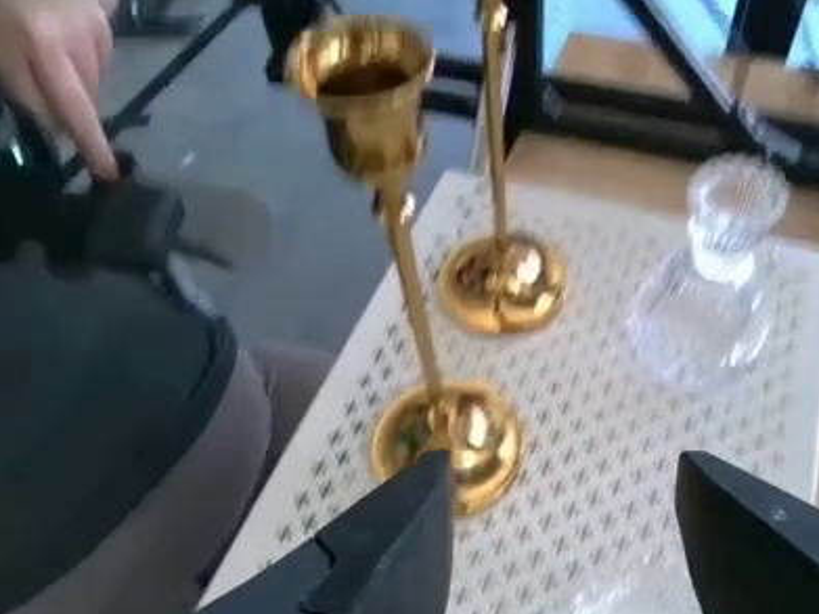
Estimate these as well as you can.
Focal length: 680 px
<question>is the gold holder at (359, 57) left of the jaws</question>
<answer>yes</answer>
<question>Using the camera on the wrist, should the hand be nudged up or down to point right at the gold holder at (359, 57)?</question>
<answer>up</answer>
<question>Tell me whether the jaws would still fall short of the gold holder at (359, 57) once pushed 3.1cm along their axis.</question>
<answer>yes</answer>
